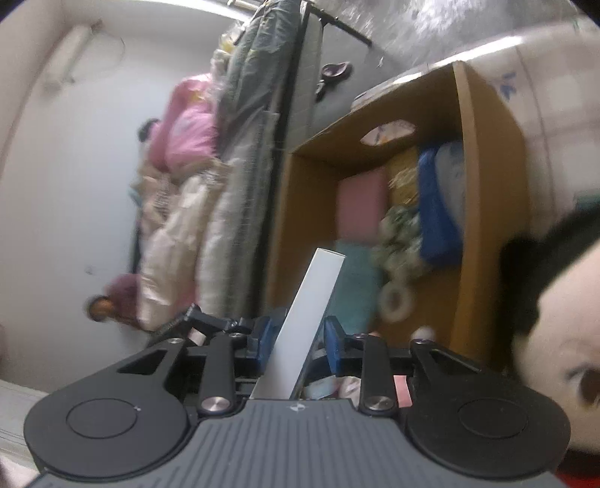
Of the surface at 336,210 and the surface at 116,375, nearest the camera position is the surface at 116,375.
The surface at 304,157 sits 357 millimetres from the camera.
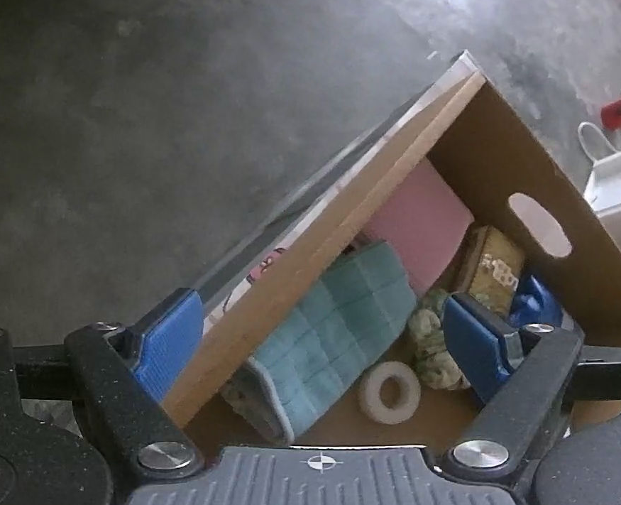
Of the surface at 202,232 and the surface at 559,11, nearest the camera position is the surface at 202,232.
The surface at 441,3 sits 1109 millimetres from the camera.
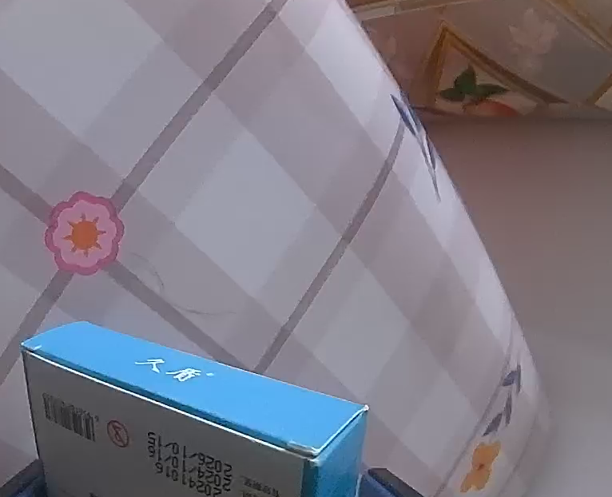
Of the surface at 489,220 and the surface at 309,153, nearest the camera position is the surface at 309,153.
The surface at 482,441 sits 287 millimetres from the camera.
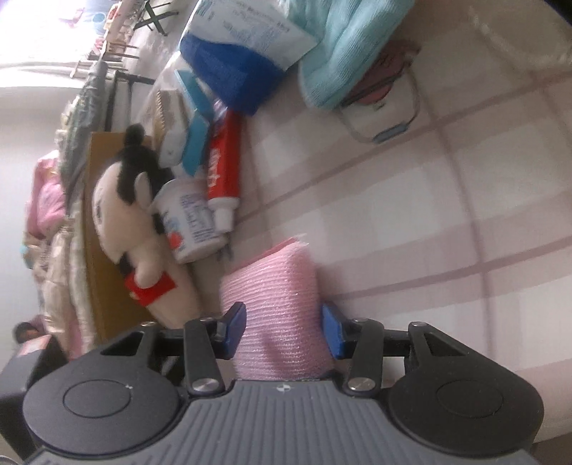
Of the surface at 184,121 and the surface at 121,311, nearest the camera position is the surface at 184,121.
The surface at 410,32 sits 110 millimetres from the camera.
